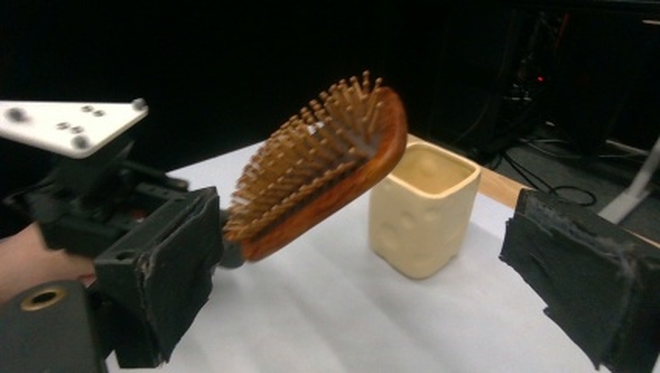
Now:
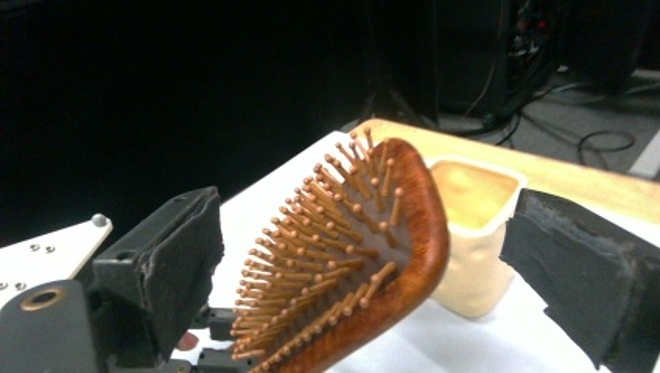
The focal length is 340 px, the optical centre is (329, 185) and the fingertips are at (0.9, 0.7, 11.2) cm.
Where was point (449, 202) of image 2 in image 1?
[416, 181]
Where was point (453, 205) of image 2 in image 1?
[419, 183]
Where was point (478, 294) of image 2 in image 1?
[425, 255]
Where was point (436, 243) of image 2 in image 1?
[396, 142]
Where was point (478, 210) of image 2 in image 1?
[438, 187]
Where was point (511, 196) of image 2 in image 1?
[465, 179]
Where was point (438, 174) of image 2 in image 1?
[411, 157]
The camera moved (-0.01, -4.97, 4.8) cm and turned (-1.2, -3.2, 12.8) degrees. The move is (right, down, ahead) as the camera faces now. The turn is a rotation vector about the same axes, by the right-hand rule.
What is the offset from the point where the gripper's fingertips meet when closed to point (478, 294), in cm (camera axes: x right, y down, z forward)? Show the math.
In image 1: (425, 255)
Lens distortion: small
With the camera's turn undone = (425, 255) rotated by (1.2, 3.2, -12.8) degrees = (458, 223)
Disparity in y = 223 - 294 = -71 px
Pixels from centre = 223 - 185 = 38 px
Depth = (focal length × move down - pixels from centre × move ahead) / disparity = (340 × (-4.97) - 38 × 4.8) / (-71) = (-1689.8 - 182.4) / (-71) = -1872.2 / (-71) = 26.4 cm
Right of the camera = (x - centre x) × depth / focal length = (478 - 329) × 26.4 / 340 = 11.6 cm
Down from the camera = (y - centre y) × depth / focal length = (294 - 185) × 26.4 / 340 = 8.5 cm
From the fingertips = (right, down, depth) - fingertips = (11.6, 8.5, 26.4) - (0.9, 0.7, 11.2) = (10.7, 7.8, 15.2) cm
Between the fingers? no
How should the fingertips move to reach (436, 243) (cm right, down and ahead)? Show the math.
In image 1: (396, 142)
Lens distortion: small
With the camera's turn undone = (396, 142) rotated by (1.2, 3.2, -12.8) degrees = (404, 118)
Disparity in y = 118 - 243 = -125 px
Pixels from centre = 118 - 185 = -67 px
Depth = (focal length × move down - pixels from centre × move ahead) / disparity = (340 × (-4.97) - (-67) × 4.8) / (-125) = (-1689.8 - (-321.6)) / (-125) = -1368.2 / (-125) = 10.9 cm
Right of the camera = (x - centre x) × depth / focal length = (436 - 329) × 10.9 / 340 = 3.4 cm
Down from the camera = (y - centre y) × depth / focal length = (243 - 185) × 10.9 / 340 = 1.9 cm
From the fingertips = (right, down, depth) - fingertips = (3.4, 1.9, 10.9) - (0.9, 0.7, 11.2) = (2.5, 1.2, -0.3) cm
Between the fingers? maybe
